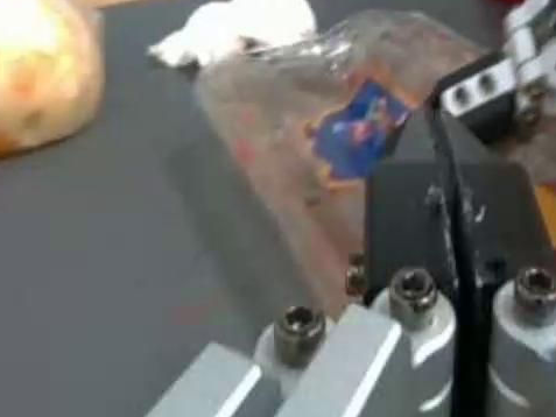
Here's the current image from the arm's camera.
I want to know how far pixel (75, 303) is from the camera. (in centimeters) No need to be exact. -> Looks like 23 cm.
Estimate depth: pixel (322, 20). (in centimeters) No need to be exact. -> Depth: 41 cm.
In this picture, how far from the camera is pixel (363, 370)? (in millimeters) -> That's 79 mm.
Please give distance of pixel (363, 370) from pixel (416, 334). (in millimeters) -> ~17 mm
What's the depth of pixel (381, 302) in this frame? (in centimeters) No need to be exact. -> Looks like 10 cm.
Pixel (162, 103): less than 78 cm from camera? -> Yes.
